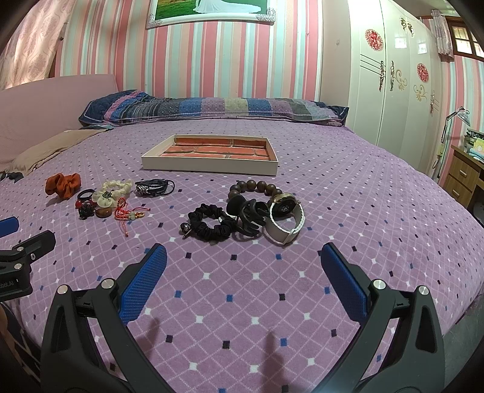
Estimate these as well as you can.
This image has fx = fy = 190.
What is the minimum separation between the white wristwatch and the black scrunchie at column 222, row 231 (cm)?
3.9

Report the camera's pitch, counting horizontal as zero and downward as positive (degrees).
37

